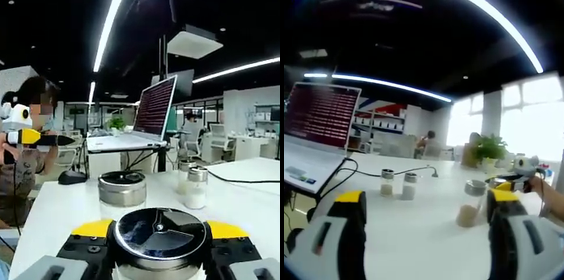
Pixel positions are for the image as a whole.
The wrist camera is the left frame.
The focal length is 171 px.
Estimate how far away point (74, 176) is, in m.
0.491
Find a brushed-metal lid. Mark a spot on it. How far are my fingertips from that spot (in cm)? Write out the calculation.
Where the fingertips would meet: pixel (175, 215), depth ≈ 12.8 cm
Brushed-metal lid: pixel (122, 189), depth ≈ 16.5 cm
Ahead = object depth − fingertip depth = 16.5 − 12.8 = 3.7 cm
Right of the fingertips ≈ -4.9 cm
Down from the fingertips ≈ -1.1 cm
Total distance = √(ahead² + right² + down²) = √(3.7² + (-4.9)² + (-1.1)²) = 6.2 cm
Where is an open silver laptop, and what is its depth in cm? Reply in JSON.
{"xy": [138, 125], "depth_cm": 82.9}
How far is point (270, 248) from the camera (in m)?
0.193
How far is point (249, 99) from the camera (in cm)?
463.5
